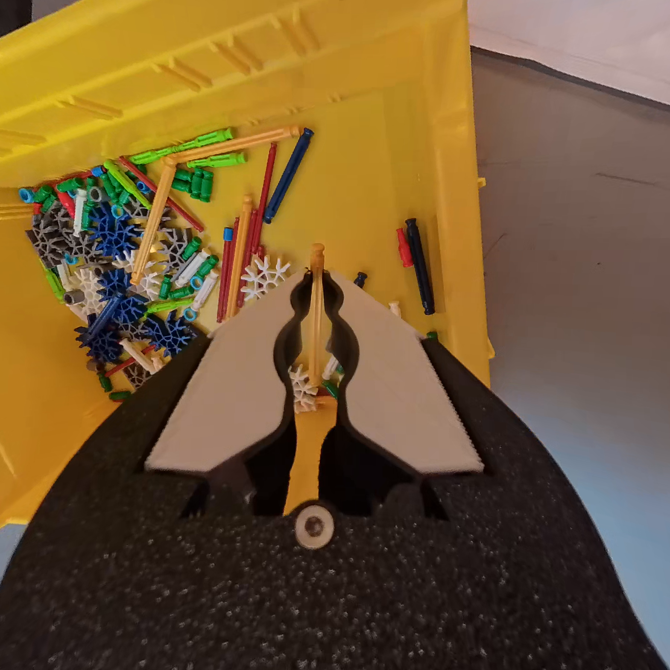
farthest of the dark blue rod near (419, 266) and the spot at pixel (150, 51): The dark blue rod near (419, 266).
the spot at pixel (376, 173) camera depth: 17.8cm.
the spot at pixel (516, 348) range from camera: 20.6cm.
